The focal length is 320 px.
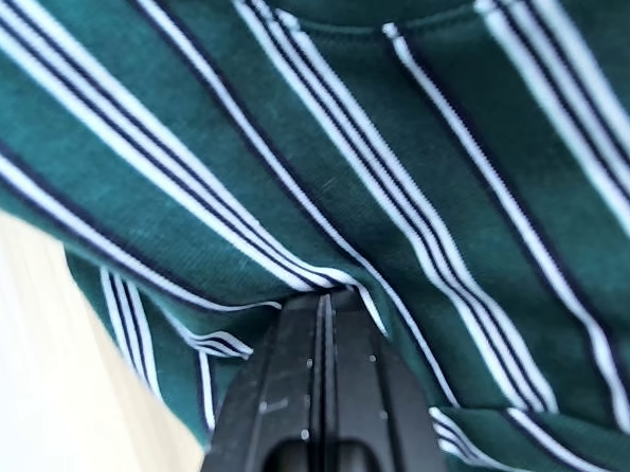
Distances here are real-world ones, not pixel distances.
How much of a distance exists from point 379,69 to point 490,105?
0.080 feet

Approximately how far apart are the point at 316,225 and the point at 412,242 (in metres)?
0.025

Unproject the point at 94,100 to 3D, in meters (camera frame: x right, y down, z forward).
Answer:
(-0.051, -0.031, 0.077)

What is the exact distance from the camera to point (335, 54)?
70 mm

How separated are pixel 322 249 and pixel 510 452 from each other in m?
0.079

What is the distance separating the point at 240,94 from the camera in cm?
7.3

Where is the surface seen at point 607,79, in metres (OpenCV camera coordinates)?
(0.056, -0.030, 0.062)

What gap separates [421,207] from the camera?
0.257 feet

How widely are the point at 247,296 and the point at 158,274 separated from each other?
2.1 cm

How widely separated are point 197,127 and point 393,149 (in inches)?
1.78

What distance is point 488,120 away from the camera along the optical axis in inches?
2.75

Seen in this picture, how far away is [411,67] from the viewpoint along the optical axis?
0.068m

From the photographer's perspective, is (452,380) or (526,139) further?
(452,380)

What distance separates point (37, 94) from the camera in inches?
2.99

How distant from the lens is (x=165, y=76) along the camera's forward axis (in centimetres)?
7.6

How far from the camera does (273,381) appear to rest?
2.30 inches

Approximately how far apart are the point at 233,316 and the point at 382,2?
76 millimetres

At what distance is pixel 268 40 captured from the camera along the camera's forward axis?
71 millimetres

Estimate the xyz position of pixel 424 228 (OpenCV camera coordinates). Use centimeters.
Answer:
(2.7, -0.2, 7.9)

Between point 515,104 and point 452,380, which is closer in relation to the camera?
point 515,104
